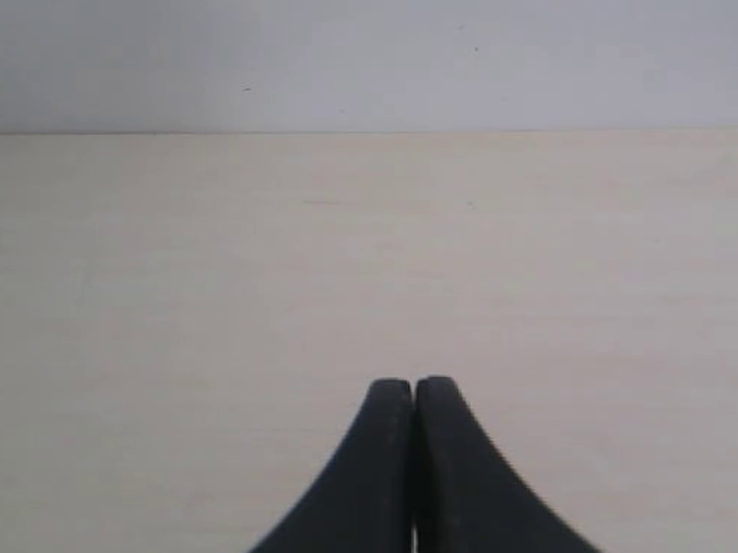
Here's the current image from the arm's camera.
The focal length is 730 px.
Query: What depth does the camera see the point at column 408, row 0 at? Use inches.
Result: 23.8
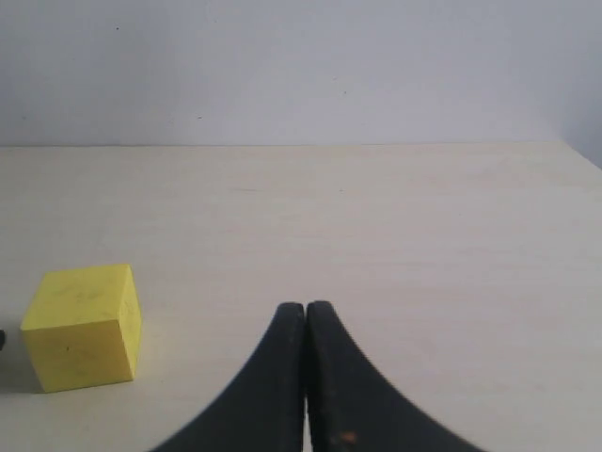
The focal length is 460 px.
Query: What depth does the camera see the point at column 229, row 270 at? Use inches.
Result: 16.3
